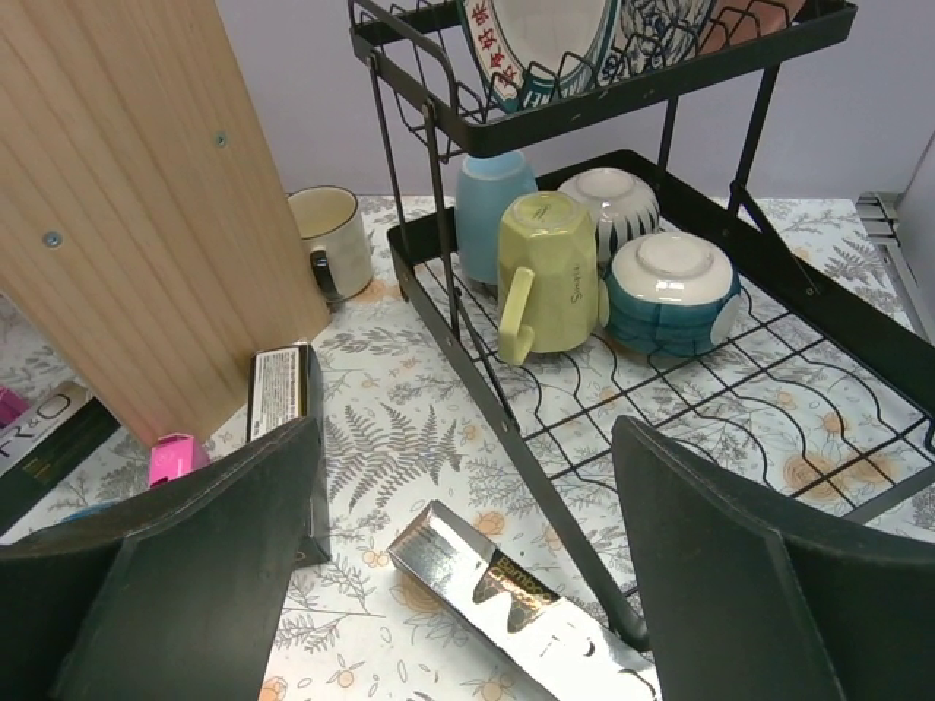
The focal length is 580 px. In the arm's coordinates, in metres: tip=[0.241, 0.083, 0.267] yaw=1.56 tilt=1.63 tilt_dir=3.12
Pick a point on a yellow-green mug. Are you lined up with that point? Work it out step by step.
Yellow-green mug: pixel (550, 291)
Going straight down, the gripper lands at: (510, 672)
Offset right in the picture ≈ 0.044 m
Offset up in the picture ≈ 0.241 m
Picture right, in the arm's axes = (cos(yaw), sin(yaw)) = (cos(1.56), sin(1.56)) = (0.011, 1.000)
Picture up, in the arm's axes = (-sin(yaw), cos(yaw)) = (-1.000, 0.011)
Move = offset right · picture right + offset up · picture up = 0.044 · (0.011, 1.000) + 0.241 · (-1.000, 0.011) = (-0.241, 0.047) m
New position = tip + move = (0.241, 0.083) + (-0.241, 0.047) = (0.000, 0.130) m
Length of the move = √((-0.241)² + 0.047²) = 0.246 m
Lined up (within 0.02 m)? 0.246 ≥ 0.02, so no
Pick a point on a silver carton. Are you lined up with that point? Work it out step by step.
Silver carton: pixel (552, 641)
Going straight down, the gripper lands at: (510, 672)
Offset right in the picture ≈ 0.025 m
Offset up in the picture ≈ 0.013 m
Picture right, in the arm's axes = (cos(yaw), sin(yaw)) = (cos(1.56), sin(1.56)) = (0.011, 1.000)
Picture up, in the arm's axes = (-sin(yaw), cos(yaw)) = (-1.000, 0.011)
Move = offset right · picture right + offset up · picture up = 0.025 · (0.011, 1.000) + 0.013 · (-1.000, 0.011) = (-0.013, 0.025) m
New position = tip + move = (0.241, 0.083) + (-0.013, 0.025) = (0.228, 0.108) m
Length of the move = √((-0.013)² + 0.025²) = 0.028 m
Lined up (within 0.02 m)? 0.028 ≥ 0.02, so no
